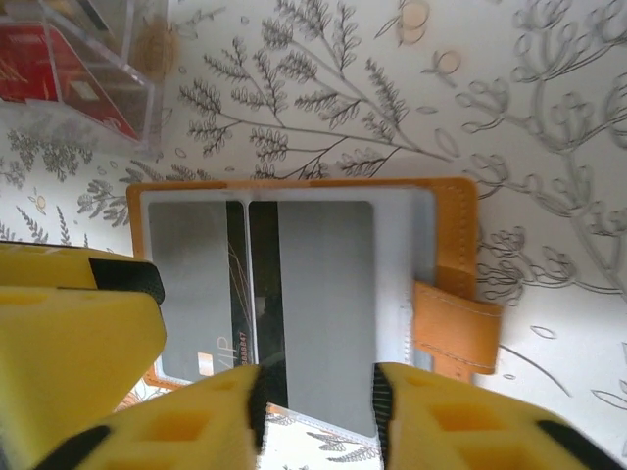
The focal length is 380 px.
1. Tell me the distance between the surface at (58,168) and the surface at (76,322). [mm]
187 mm
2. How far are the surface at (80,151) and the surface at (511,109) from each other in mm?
212 mm
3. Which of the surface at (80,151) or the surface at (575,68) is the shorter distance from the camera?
The surface at (575,68)
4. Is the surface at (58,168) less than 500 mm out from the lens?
Yes
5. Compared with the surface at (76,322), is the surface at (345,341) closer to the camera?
No
